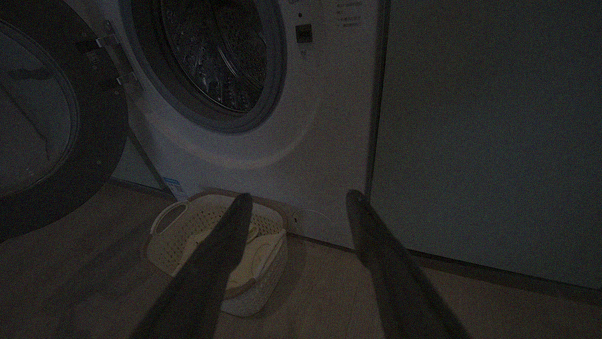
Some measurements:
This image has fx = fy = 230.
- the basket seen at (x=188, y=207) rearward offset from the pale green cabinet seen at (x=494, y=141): 29 centimeters
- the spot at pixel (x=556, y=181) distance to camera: 29 centimeters
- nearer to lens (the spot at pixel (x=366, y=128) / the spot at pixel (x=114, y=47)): The spot at pixel (x=366, y=128)
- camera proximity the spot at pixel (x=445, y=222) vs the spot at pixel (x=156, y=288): The spot at pixel (x=445, y=222)
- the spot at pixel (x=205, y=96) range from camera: 53 centimeters
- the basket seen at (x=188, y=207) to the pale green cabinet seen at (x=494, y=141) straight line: 62 centimeters
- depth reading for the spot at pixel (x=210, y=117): 49 centimeters
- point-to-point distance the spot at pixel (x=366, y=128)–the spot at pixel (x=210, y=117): 33 centimeters
